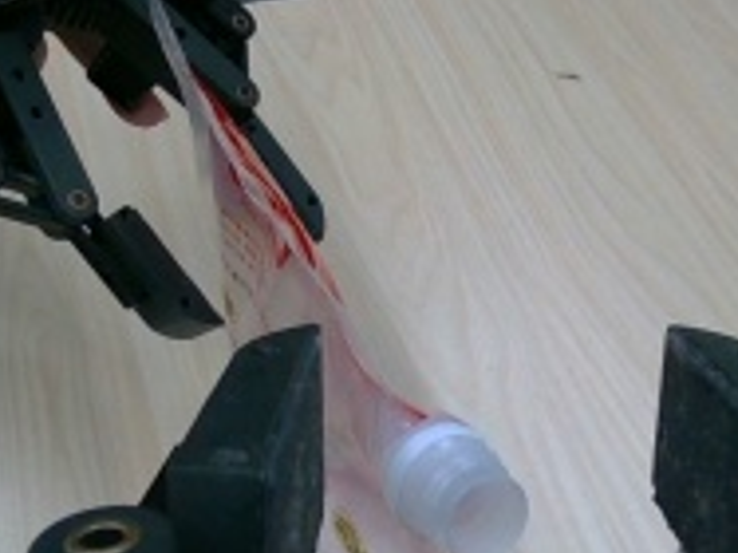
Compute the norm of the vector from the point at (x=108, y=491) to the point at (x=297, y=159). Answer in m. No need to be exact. 0.20 metres
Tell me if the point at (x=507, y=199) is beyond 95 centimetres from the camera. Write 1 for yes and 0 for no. 0
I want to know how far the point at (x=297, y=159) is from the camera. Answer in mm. 453 millimetres
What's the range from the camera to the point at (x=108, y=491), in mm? 339 millimetres
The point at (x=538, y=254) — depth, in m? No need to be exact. 0.42 metres
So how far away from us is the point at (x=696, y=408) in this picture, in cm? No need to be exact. 9 centimetres
